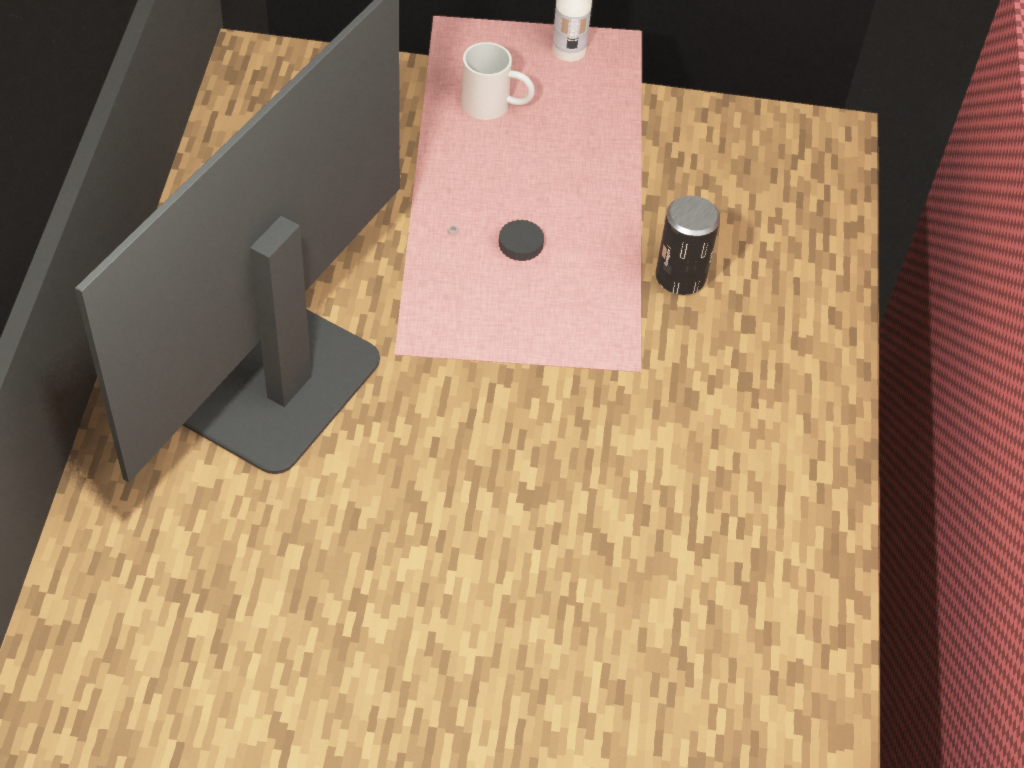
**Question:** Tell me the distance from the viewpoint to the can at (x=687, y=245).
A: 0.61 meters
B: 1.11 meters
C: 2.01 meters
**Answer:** C: 2.01 meters

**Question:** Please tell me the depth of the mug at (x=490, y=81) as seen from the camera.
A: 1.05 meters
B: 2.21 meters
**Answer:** B: 2.21 meters

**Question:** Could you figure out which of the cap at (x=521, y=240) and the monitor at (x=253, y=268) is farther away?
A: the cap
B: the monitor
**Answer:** A: the cap

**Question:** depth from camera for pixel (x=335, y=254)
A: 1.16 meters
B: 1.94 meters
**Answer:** B: 1.94 meters

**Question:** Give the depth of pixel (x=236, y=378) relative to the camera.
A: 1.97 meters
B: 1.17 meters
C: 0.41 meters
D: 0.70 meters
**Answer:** A: 1.97 meters

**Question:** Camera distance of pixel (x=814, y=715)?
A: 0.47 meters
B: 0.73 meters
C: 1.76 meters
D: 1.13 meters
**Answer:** C: 1.76 meters

